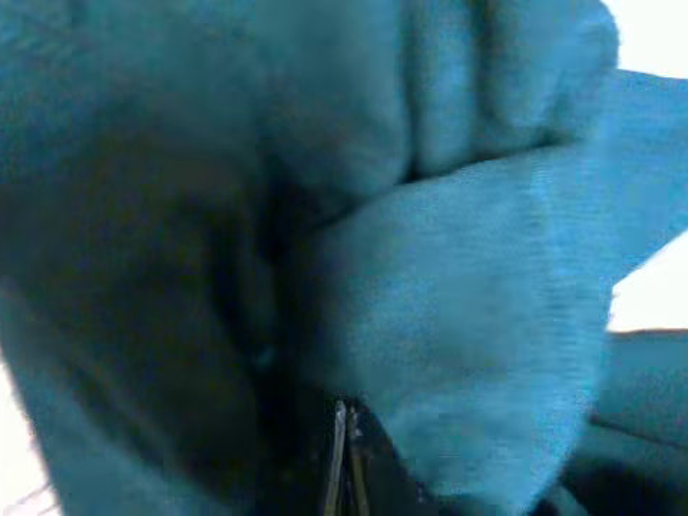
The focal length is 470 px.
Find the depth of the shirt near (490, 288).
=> 0.108 meters
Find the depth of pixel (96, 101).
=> 0.116 meters
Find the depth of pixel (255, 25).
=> 0.119 meters
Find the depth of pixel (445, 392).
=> 0.108 meters
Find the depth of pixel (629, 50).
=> 0.138 meters
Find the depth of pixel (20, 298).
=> 0.119 meters
